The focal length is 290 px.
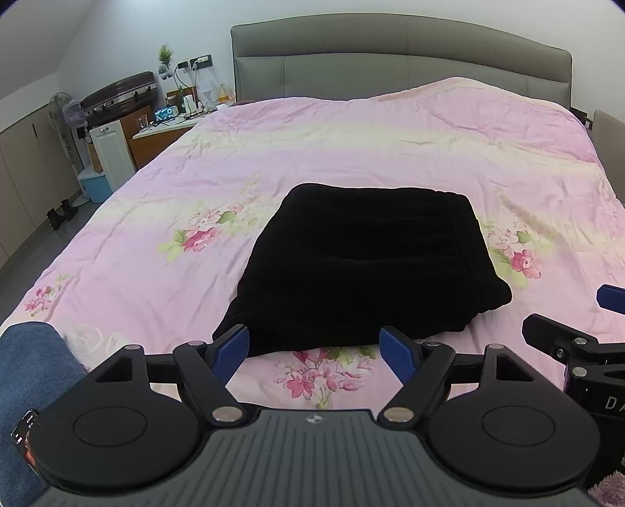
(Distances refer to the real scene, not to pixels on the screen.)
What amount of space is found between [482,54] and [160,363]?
5.459ft

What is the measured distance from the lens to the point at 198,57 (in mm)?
1492

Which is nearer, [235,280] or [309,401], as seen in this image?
[309,401]

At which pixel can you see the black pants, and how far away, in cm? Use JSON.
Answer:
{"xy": [363, 261], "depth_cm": 35.1}

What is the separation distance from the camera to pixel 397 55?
113.4 centimetres

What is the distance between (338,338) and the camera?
1.084 ft

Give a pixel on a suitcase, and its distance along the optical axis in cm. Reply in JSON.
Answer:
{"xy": [121, 93], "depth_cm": 139.2}

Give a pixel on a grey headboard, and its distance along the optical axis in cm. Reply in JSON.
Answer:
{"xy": [401, 59], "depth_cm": 112.7}

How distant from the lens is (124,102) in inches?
57.02

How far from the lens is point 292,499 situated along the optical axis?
0.037 meters

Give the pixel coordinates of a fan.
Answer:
(66, 112)

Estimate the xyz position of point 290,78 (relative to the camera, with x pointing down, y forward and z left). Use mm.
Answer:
(-988, 1313, 143)

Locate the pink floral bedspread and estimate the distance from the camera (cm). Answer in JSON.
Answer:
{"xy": [351, 148], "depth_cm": 78.3}

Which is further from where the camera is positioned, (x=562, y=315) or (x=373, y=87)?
(x=373, y=87)

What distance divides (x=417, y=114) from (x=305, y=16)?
3.048 feet

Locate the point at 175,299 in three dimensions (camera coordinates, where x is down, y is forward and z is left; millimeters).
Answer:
(58, 406, 219)

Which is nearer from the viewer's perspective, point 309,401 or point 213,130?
point 309,401

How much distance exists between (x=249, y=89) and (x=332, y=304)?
158.5 centimetres

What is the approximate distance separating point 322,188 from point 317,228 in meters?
0.105

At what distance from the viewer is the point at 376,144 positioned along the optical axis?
78.8 centimetres

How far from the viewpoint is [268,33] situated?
1232 mm

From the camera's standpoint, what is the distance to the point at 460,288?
317 mm
